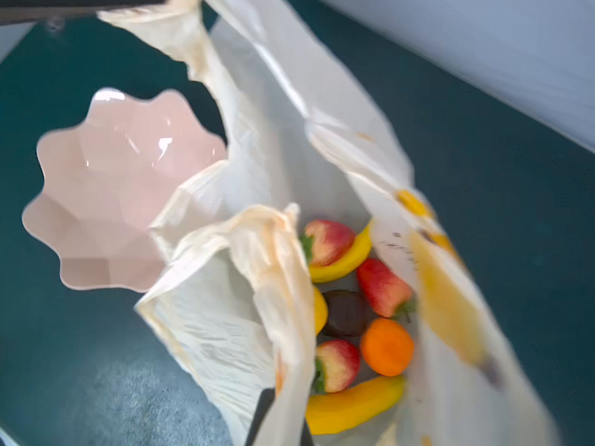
Measured from the camera, the spot at pixel (493, 148) sits behind the spot at pixel (105, 185) by 3.2 in.
The 3D distance between the spot at pixel (166, 430) and the spot at pixel (98, 256) comes to 8.6 in.
The distance from the camera to the spot at pixel (110, 141) is 17.1 in.
The spot at pixel (160, 5) is at a depth of 6.2 in.
The 3D distance between the spot at pixel (160, 5) and the spot at pixel (493, 148) comes to 19.5 in.
The spot at pixel (166, 430) has a depth from the camera of 14.8 in.
The spot at pixel (98, 256) is at a depth of 14.7 in.
The spot at pixel (110, 141) lies at a distance from the spot at pixel (105, 185) of about 2.4 in.
